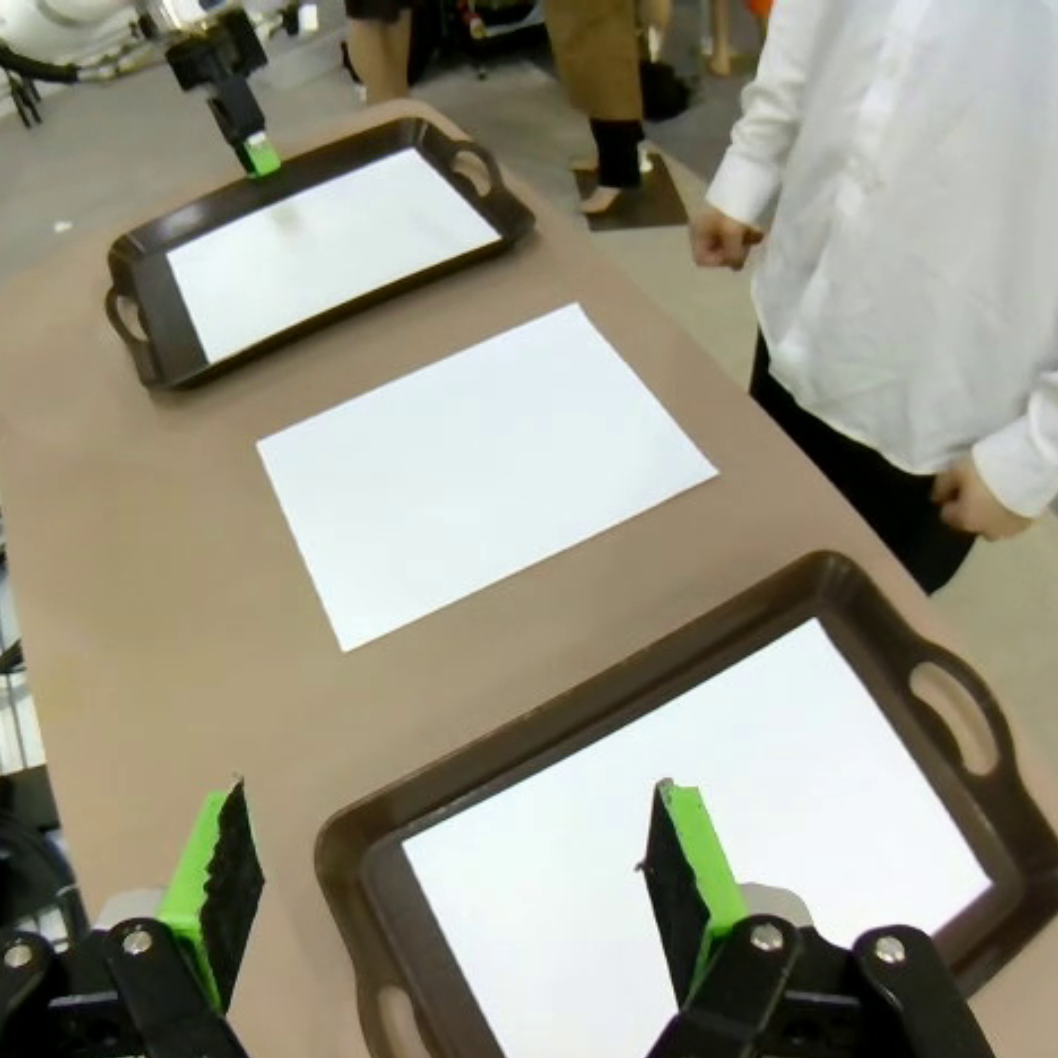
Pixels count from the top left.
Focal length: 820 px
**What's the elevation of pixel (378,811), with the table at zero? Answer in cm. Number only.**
2

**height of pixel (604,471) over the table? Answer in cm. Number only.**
0

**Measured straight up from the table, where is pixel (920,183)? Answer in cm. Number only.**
15

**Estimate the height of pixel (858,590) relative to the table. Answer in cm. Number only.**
2

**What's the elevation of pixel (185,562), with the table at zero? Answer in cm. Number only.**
0

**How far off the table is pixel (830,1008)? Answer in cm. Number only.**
37

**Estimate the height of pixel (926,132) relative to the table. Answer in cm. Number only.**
19

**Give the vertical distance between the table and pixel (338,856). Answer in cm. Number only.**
2

